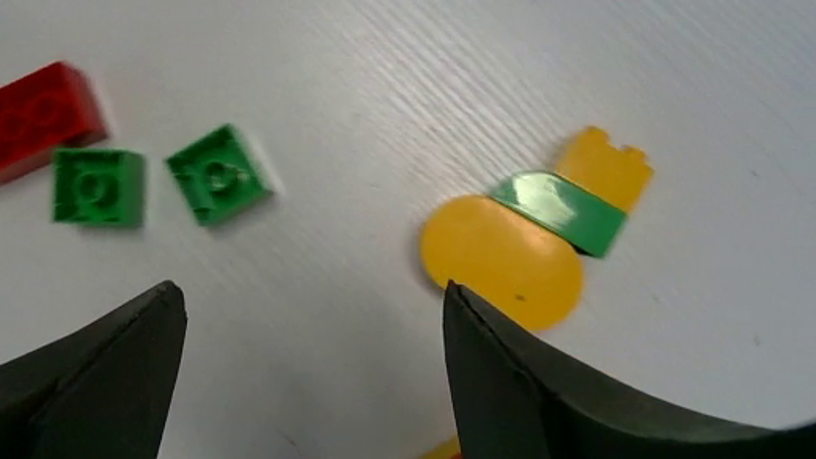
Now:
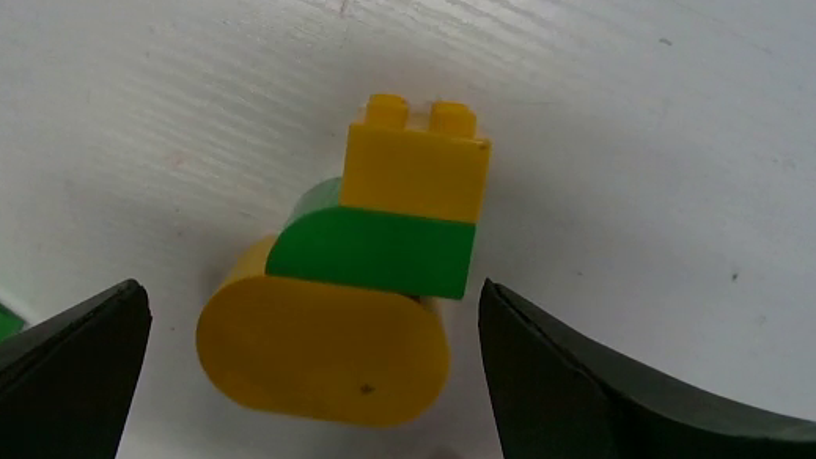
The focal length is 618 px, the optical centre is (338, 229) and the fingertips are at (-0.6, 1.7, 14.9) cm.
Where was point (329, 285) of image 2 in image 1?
[525, 219]
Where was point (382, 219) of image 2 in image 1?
[574, 190]
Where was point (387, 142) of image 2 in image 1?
[592, 147]
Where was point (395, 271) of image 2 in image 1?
[568, 224]
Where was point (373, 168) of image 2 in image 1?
[579, 159]
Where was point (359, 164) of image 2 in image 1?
[572, 153]
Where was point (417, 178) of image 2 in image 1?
[603, 174]
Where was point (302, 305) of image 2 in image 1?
[502, 226]
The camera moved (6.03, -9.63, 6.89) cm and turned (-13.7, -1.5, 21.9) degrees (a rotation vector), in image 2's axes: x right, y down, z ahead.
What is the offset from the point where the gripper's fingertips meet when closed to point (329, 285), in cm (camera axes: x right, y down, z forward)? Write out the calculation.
Match in image 1: (525, 219)
Lens distortion: small
Without the rotation = (525, 219) rotated by (13.7, 1.5, -21.9) degrees = (505, -7)
Disparity in y = -7 - 285 = -292 px
Pixels from centre = -7 - 229 = -236 px
Depth = (focal length × move down - pixels from centre × move ahead) / disparity = (618 × (-9.63) - (-236) × 6.89) / (-292) = (-5951.34 - (-1626.04)) / (-292) = -4325.3 / (-292) = 14.8 cm
Right of the camera = (x - centre x) × depth / focal length = (329 - 338) × 14.8 / 618 = -0.2 cm
Down from the camera = (y - centre y) × depth / focal length = (285 - 229) × 14.8 / 618 = 1.3 cm
From the fingertips = (right, down, depth) - fingertips = (-0.2, 1.3, 14.8) - (-0.6, 1.7, 14.9) = (0.4, -0.4, -0.1) cm
Between the fingers? yes
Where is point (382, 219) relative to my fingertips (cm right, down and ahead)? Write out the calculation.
Match in image 1: (574, 190)
Lens distortion: small
Without the rotation = (574, 190) rotated by (13.7, 1.5, -21.9) degrees = (545, -58)
Disparity in y = -58 - 219 = -277 px
Pixels from centre = -58 - 229 = -287 px
Depth = (focal length × move down - pixels from centre × move ahead) / disparity = (618 × (-9.63) - (-287) × 6.89) / (-277) = (-5951.34 - (-1977.43)) / (-277) = -3973.91 / (-277) = 14.3 cm
Right of the camera = (x - centre x) × depth / focal length = (382 - 338) × 14.3 / 618 = 1.0 cm
Down from the camera = (y - centre y) × depth / focal length = (219 - 229) × 14.3 / 618 = -0.2 cm
From the fingertips = (right, down, depth) - fingertips = (1.0, -0.2, 14.3) - (-0.6, 1.7, 14.9) = (1.6, -1.9, -0.6) cm
Between the fingers? maybe
